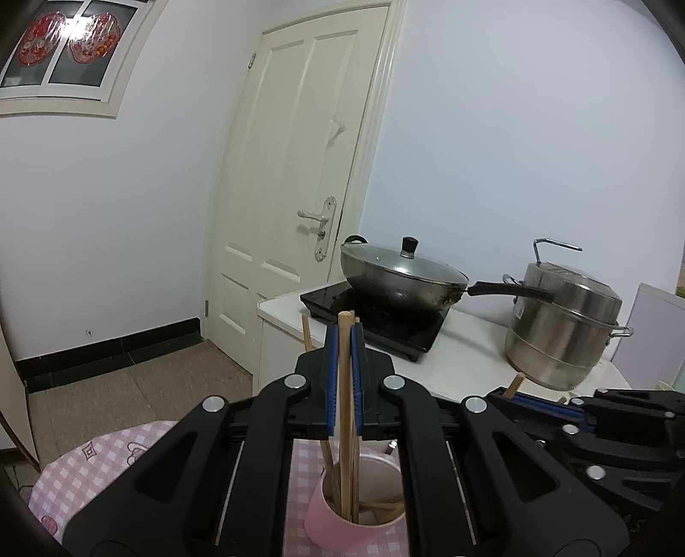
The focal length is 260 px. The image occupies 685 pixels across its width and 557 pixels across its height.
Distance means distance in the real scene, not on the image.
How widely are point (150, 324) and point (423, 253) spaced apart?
5.014 ft

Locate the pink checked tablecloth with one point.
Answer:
(99, 463)

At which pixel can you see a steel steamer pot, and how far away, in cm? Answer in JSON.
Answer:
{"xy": [561, 326], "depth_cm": 37.9}

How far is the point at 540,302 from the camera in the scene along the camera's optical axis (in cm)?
42.8

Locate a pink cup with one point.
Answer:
(355, 521)

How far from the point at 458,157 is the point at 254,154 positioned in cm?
94.8

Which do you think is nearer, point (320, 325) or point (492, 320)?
point (320, 325)

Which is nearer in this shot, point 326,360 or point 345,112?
point 326,360

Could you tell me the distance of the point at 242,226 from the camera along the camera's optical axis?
1262mm

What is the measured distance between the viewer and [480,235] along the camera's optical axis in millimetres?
744

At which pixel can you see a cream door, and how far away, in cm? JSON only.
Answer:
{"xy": [296, 172], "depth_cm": 106.5}

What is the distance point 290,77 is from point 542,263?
129.4cm

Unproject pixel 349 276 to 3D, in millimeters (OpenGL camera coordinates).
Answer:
(11, -27, -580)

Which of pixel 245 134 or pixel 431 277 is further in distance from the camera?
pixel 245 134

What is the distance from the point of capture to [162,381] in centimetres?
103.5

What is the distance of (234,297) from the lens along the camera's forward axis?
4.434ft

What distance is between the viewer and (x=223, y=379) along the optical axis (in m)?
1.233

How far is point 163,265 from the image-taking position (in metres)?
1.255

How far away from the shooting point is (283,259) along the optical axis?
3.747 feet

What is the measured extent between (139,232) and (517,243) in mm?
1652

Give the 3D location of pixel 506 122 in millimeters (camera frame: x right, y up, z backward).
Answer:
(523, 460, -652)
